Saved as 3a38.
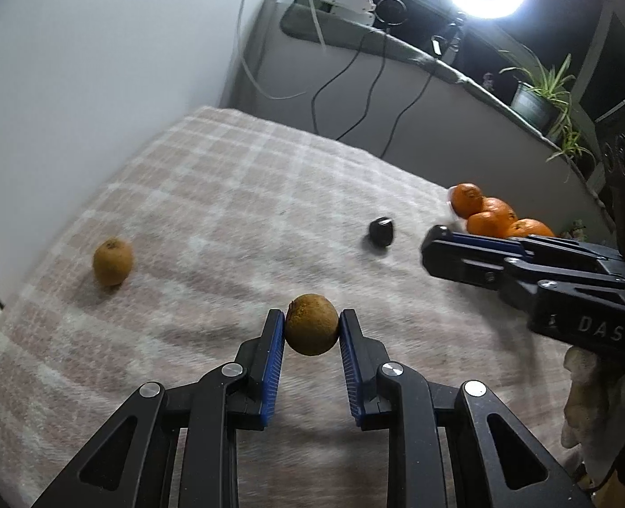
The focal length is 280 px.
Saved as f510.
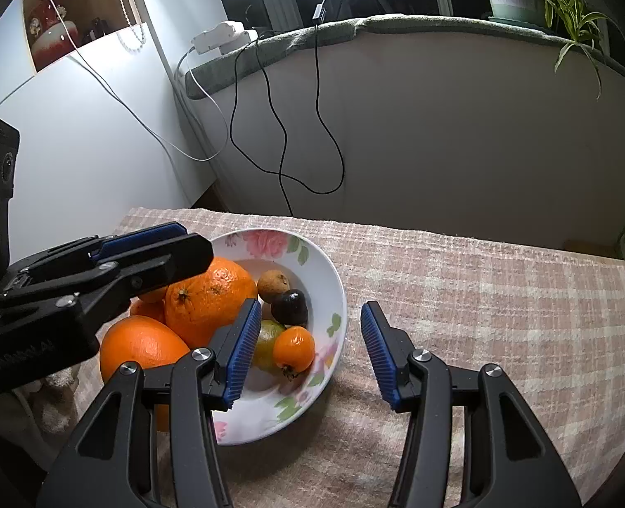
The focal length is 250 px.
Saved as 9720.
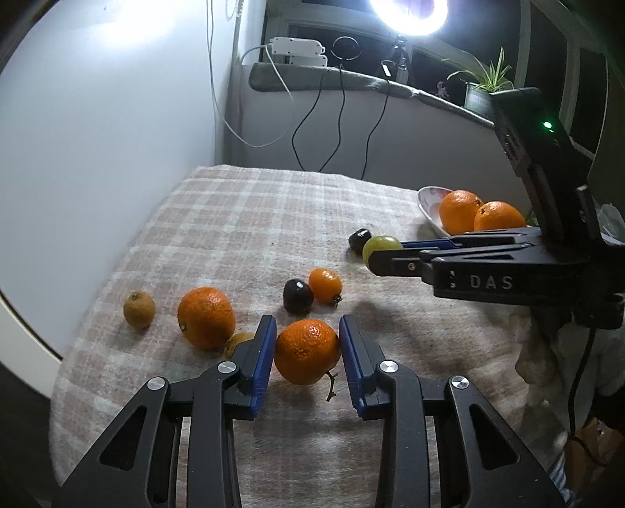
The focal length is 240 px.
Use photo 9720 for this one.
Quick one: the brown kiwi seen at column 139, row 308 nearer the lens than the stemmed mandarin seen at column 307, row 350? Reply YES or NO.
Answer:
NO
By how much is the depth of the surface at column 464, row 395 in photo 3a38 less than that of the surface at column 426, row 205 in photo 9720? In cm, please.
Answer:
23.0
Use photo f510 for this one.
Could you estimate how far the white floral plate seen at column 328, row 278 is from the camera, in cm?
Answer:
17.4
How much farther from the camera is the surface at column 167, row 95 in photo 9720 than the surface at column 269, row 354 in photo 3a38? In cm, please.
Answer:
14.9
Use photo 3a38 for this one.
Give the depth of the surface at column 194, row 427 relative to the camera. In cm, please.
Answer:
5.4
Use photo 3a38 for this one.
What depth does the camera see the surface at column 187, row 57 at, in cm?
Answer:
26.0
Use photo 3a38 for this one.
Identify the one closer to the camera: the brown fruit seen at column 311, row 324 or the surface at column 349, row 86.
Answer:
brown fruit seen at column 311, row 324
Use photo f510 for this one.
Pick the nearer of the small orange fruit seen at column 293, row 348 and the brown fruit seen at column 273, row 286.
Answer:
small orange fruit
